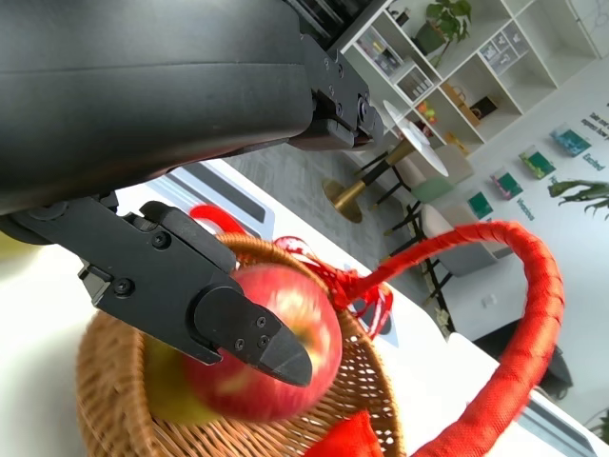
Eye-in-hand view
1. I want to know how far pixel column 382, row 363 is from the camera. I need it in m. Return JSON.
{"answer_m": 0.26}
2. Looking at this photo, is pixel column 480, row 161 or pixel column 570, row 225 farther from where the picture was taken? Return JSON.
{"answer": "pixel column 480, row 161"}
3. Verify: pixel column 476, row 119 has smaller depth from the camera than pixel column 540, row 26. Return JSON.
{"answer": false}
4. Please estimate how far pixel column 540, row 26 lies from pixel column 480, row 161. I need it in m. Return JSON.
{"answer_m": 1.22}
5. Pixel column 520, row 104 — depth? I need it in m. Return JSON.
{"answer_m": 3.52}
6. depth from camera for pixel column 23, row 260
I need it in m. Return JSON.
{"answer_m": 0.22}
